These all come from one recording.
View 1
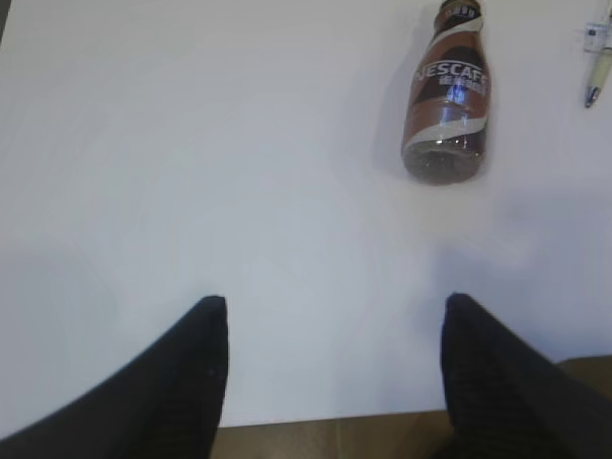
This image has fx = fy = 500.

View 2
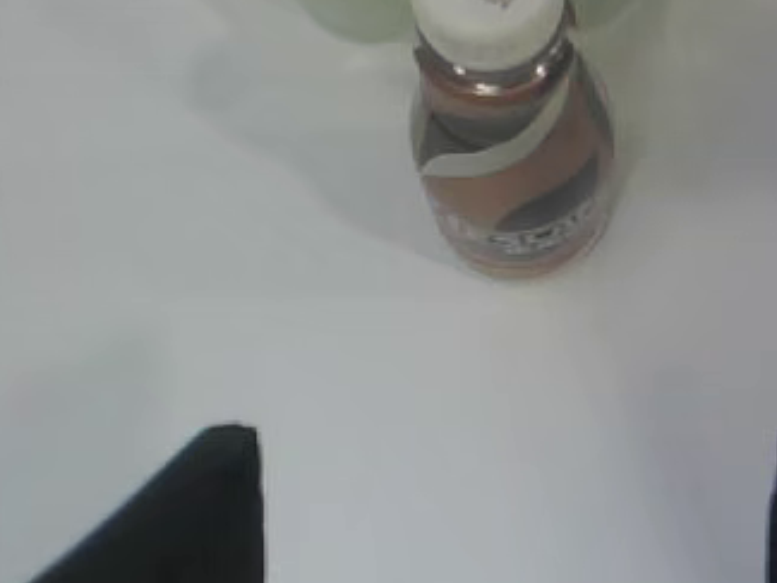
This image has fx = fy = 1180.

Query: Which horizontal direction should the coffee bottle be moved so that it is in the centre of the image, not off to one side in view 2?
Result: left
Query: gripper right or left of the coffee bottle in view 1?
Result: left
